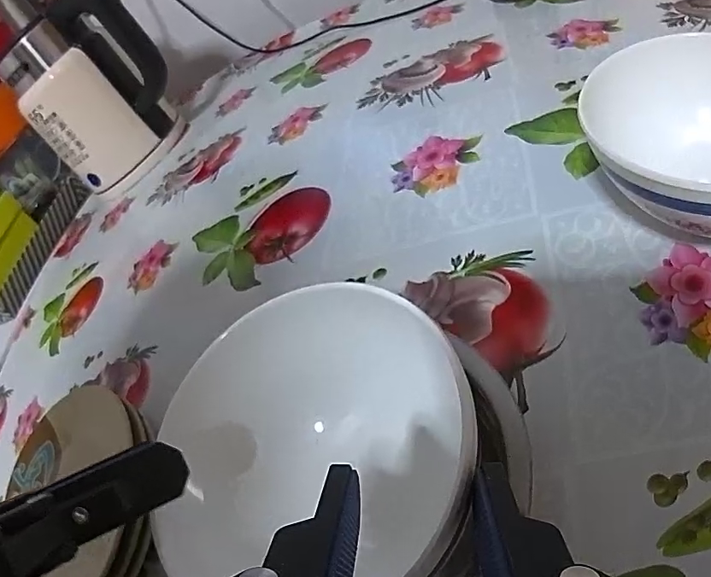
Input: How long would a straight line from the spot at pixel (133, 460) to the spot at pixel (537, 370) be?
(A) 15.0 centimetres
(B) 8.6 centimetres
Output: A
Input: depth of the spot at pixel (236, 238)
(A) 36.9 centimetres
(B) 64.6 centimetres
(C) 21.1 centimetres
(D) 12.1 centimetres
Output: A
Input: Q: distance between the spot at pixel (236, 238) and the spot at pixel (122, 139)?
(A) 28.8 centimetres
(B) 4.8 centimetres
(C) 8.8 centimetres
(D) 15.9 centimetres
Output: A
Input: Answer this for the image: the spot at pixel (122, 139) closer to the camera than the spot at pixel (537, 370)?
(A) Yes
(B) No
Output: B
